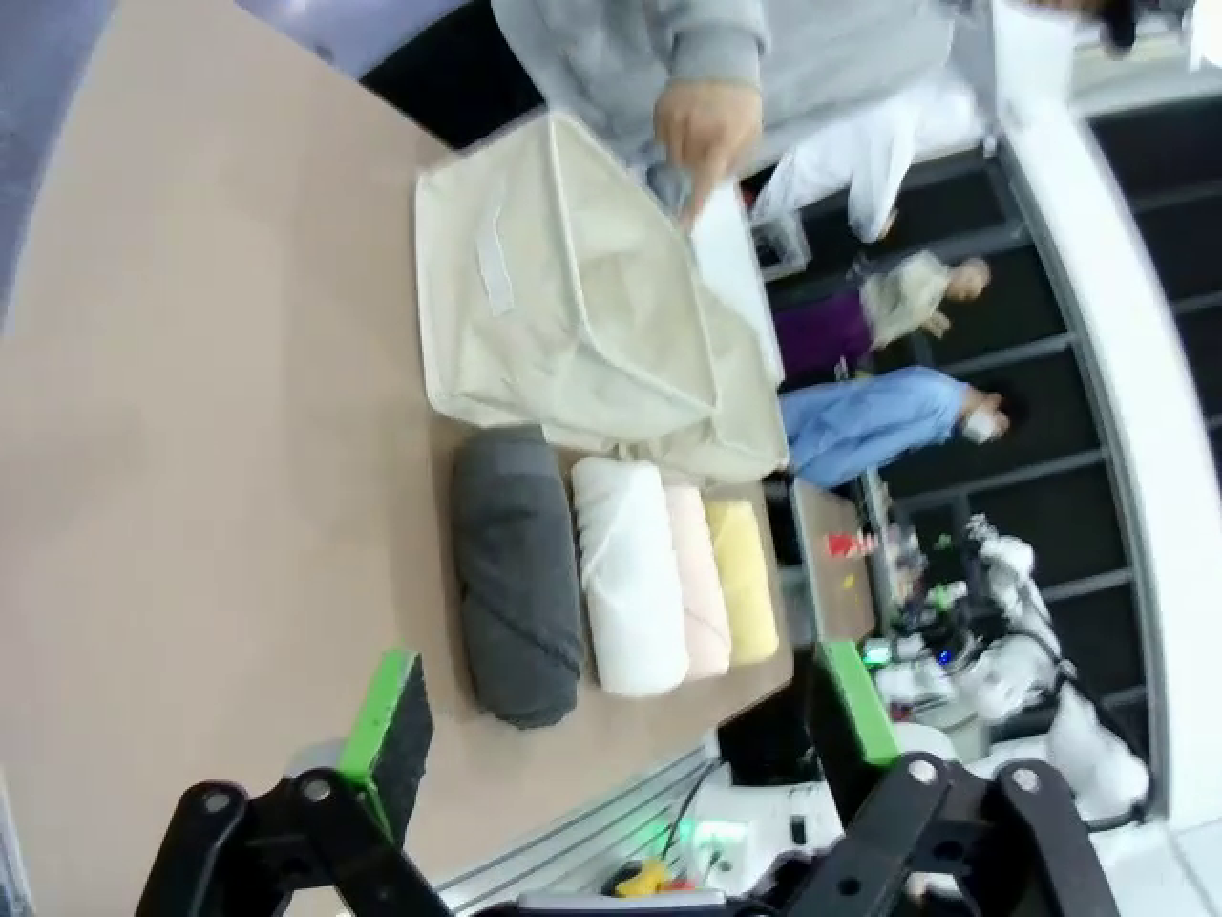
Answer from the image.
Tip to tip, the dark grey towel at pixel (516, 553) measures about 8.0 inches.
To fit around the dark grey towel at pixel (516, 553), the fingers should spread 3.1 inches.
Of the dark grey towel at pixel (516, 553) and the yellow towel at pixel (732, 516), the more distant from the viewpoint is the yellow towel.
